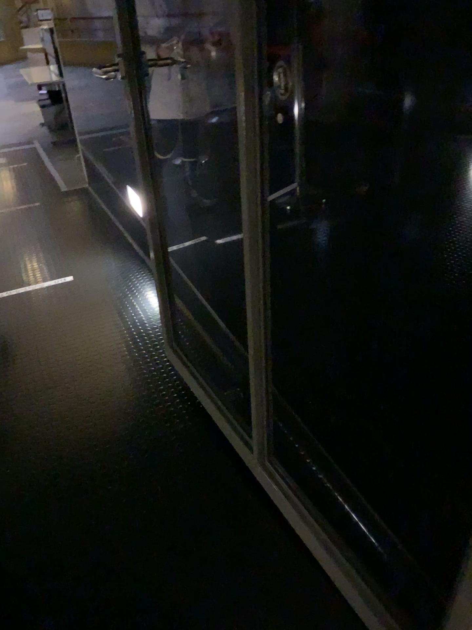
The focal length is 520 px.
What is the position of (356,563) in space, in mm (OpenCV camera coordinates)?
(282, 592, 1212)

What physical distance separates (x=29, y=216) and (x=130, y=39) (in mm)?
2813

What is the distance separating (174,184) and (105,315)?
125 cm

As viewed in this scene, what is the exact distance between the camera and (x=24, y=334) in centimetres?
245

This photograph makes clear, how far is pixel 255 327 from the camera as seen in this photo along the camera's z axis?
48.9 inches

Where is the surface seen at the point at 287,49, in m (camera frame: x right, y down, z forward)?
(0.09, -0.45, 0.90)

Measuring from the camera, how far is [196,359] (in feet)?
6.07

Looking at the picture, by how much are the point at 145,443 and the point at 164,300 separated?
0.52 metres

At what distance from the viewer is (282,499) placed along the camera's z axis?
4.65ft

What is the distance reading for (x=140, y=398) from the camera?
196 cm

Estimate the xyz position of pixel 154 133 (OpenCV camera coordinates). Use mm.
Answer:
(-216, -472, 1408)

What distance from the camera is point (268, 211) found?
1.05 metres

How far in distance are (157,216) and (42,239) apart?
86.4 inches

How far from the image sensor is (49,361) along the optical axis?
2230 millimetres

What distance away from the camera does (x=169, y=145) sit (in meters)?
1.38

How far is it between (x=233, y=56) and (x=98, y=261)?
7.68 feet

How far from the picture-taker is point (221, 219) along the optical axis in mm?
1256
